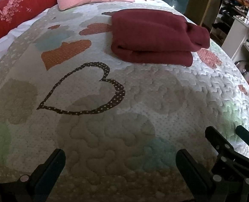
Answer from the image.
Query: Work out how far the dark red garment located at [155, 36] is from the camera's viewpoint. In metres, please. Format: JSON
Result: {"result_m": 0.192}
Query: Kindly provide the distance between the dark red garment located at [155, 36] and the quilted bedspread located at [100, 134]. In metres, please. Format: JSON
Result: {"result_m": 0.171}
Query: Tell me if the spot at [196, 78] is nearer to the camera than 0.097 meters. Format: JSON
Result: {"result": false}
Query: Depth estimate for the quilted bedspread located at [100, 134], please. In metres, please. Format: JSON
Result: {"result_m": 0.151}
Query: What's the camera depth reading for the spot at [60, 44]? In metres, please. Format: JSON
Result: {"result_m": 0.261}
